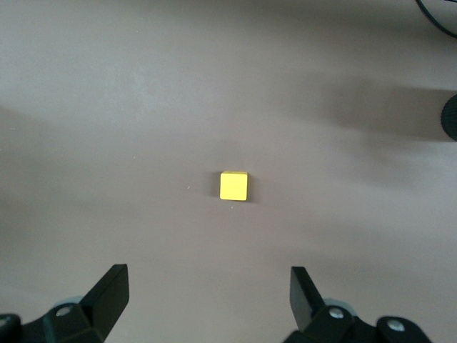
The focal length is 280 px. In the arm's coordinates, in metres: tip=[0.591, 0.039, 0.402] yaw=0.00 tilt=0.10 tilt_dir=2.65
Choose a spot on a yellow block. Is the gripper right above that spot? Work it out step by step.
Yellow block: at (233, 181)
Where the gripper would land: (240, 191)
Offset right in the image ≈ -0.011 m
Offset up in the image ≈ 0.017 m
Image right, in the arm's axes = (cos(yaw), sin(yaw)) = (cos(0.00), sin(0.00)) = (1.000, 0.000)
Image up, in the arm's axes = (-sin(yaw), cos(yaw)) = (0.000, 1.000)
Move = offset right × image right + offset up × image up = -0.011 × (1.000, 0.000) + 0.017 × (0.000, 1.000) = (-0.011, 0.017) m
Goal = tip + move = (0.591, 0.039) + (-0.011, 0.017) = (0.580, 0.056) m
Distance to move = √((-0.011)² + 0.017²) = 0.02025 m
Lined up (within 0.02 m)? 0.02025 ≥ 0.02, so no
